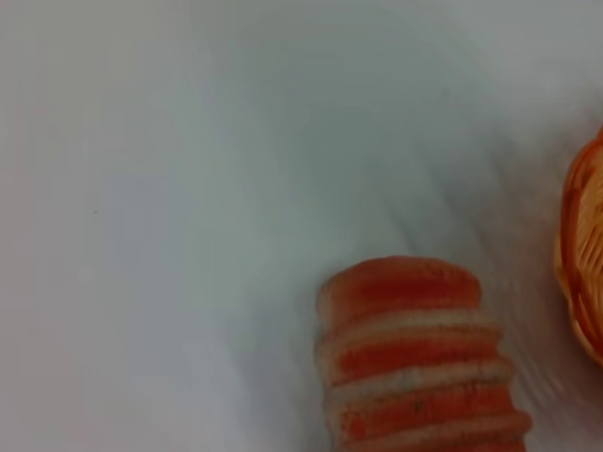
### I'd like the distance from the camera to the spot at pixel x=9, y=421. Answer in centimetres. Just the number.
18.4

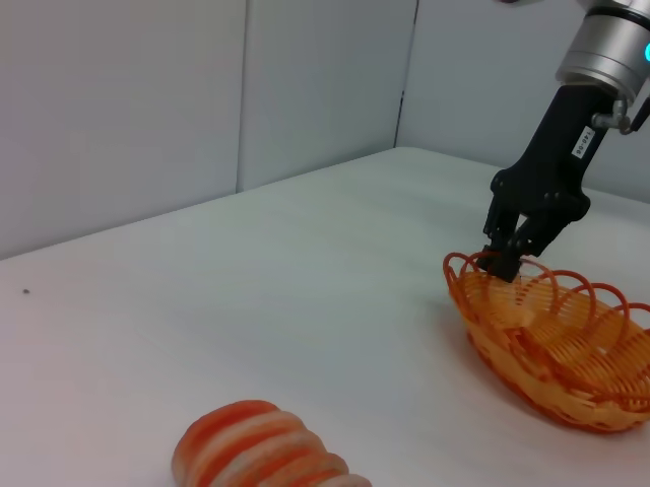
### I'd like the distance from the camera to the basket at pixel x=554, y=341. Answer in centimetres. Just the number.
42.1

